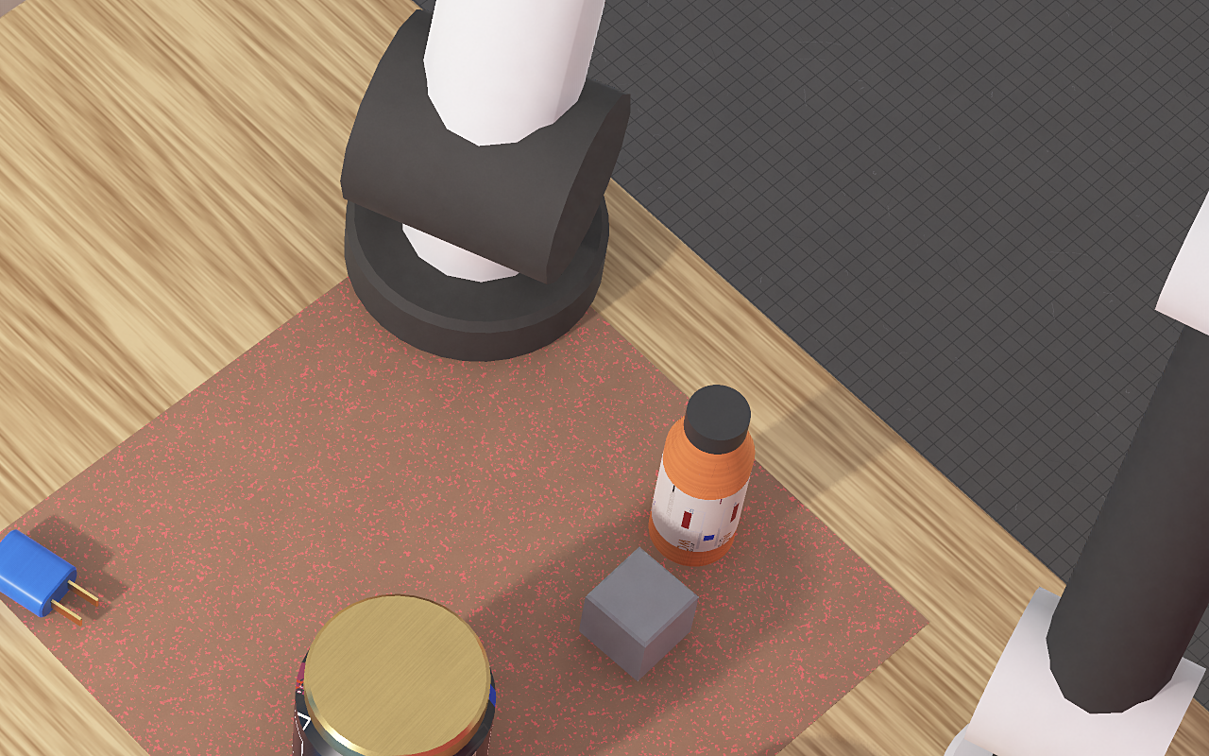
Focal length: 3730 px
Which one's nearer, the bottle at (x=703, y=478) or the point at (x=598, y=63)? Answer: The bottle at (x=703, y=478) is closest.
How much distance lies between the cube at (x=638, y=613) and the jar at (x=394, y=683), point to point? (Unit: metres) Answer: I get 0.16 m.
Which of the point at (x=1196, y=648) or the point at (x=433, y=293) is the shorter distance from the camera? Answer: The nearer one is the point at (x=433, y=293).
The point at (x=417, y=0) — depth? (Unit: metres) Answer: Looks like 2.97 m.
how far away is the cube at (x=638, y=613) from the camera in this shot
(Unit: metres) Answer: About 1.75 m.
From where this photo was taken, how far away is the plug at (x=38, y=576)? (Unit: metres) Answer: Approximately 1.75 m.
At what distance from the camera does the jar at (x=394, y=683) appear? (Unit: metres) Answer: 1.64 m from the camera.
